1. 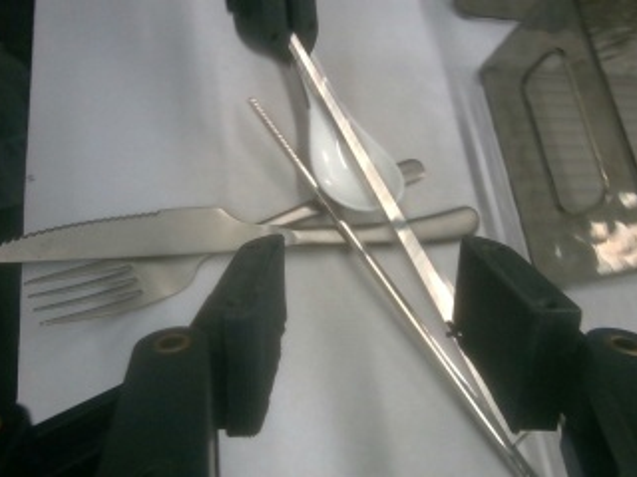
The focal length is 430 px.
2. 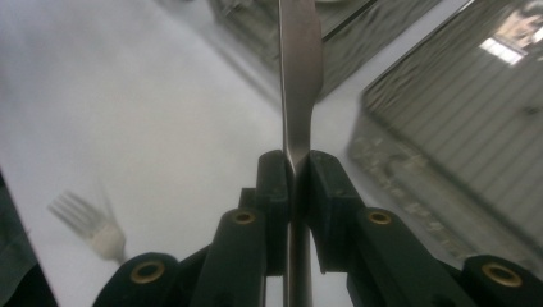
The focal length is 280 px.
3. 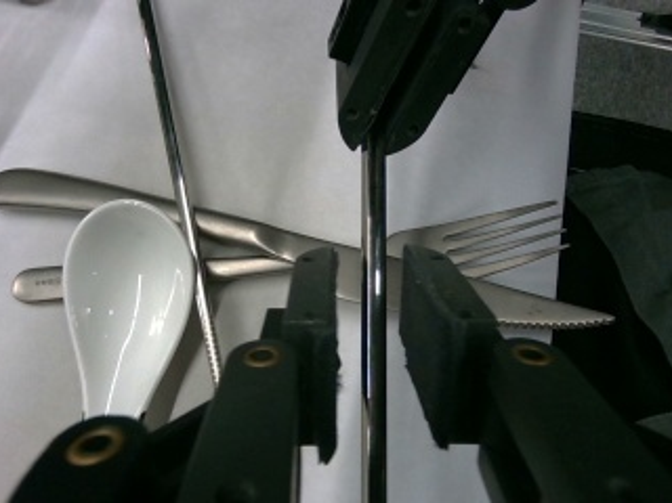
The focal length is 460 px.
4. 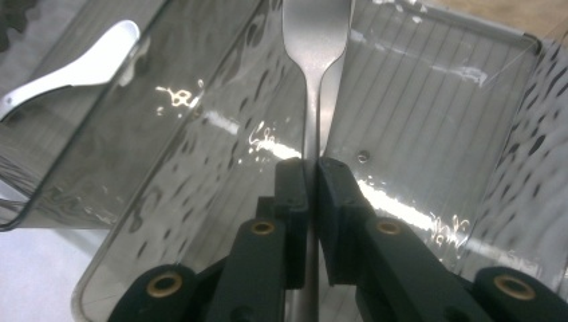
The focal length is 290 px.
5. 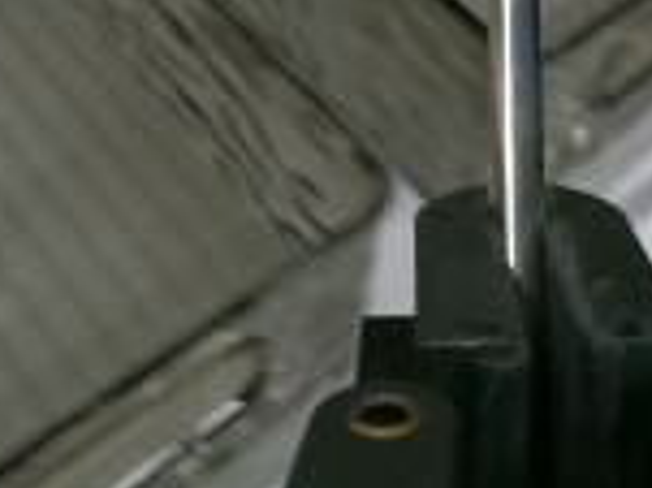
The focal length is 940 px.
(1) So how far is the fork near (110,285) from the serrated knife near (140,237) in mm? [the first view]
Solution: 23 millimetres
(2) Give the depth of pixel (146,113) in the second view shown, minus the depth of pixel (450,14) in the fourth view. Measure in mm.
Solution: 52 millimetres
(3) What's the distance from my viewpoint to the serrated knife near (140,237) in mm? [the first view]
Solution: 182 millimetres
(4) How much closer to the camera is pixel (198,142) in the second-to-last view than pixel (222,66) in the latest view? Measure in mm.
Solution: 61 millimetres
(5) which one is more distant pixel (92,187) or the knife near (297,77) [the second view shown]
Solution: pixel (92,187)
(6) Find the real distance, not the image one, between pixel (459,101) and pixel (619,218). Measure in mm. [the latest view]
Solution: 118 millimetres
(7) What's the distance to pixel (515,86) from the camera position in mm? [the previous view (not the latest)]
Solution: 191 millimetres
